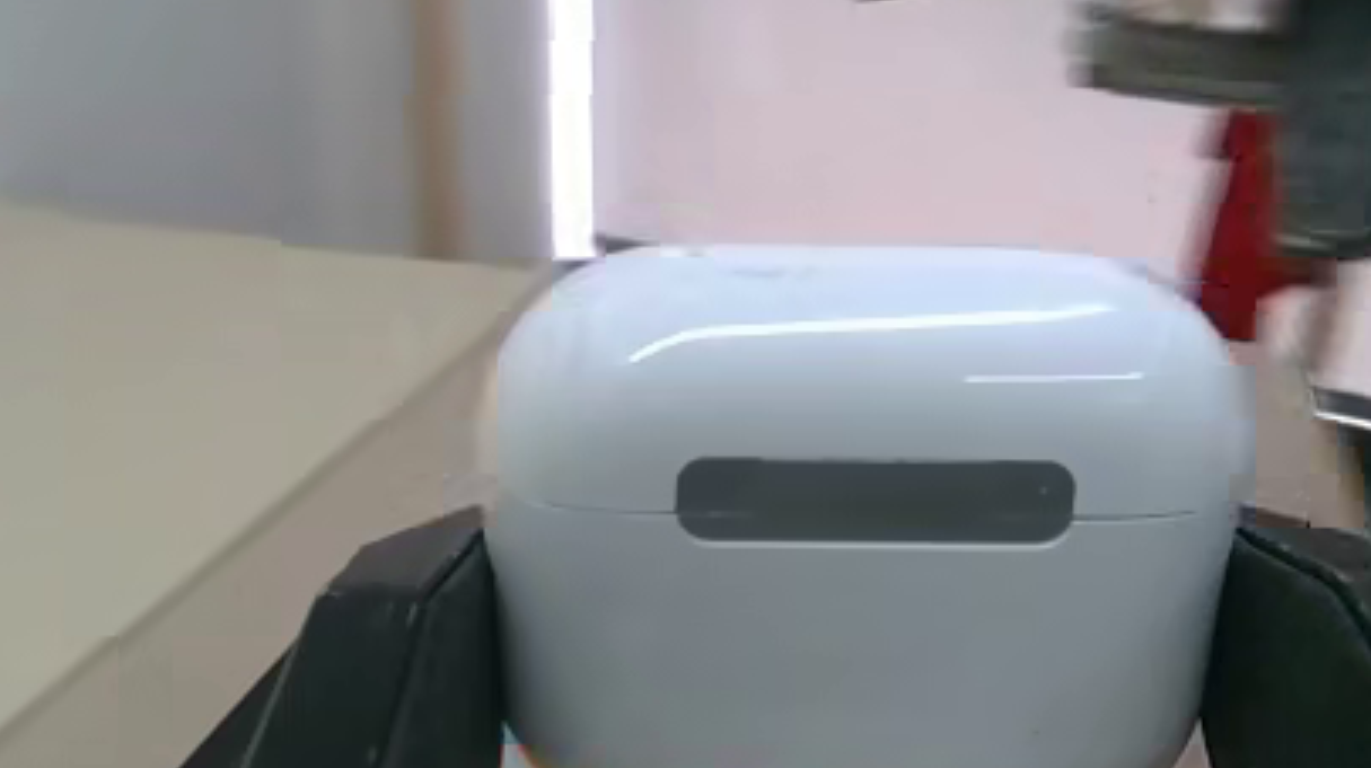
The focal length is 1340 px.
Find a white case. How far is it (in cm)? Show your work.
Location: (861, 526)
Opposite edges: (488, 540), (1226, 550)
Size in pixels = sqrt((1226 - 488)**2 + (550 - 540)**2) = 738 px
Physical size ~ 4.8 cm
Depth = focal length * physical size / size in pixels = 1340 * 4.8 / 738 = 8.7 cm
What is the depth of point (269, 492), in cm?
53.8
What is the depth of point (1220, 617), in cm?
9.4
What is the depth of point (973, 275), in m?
0.09
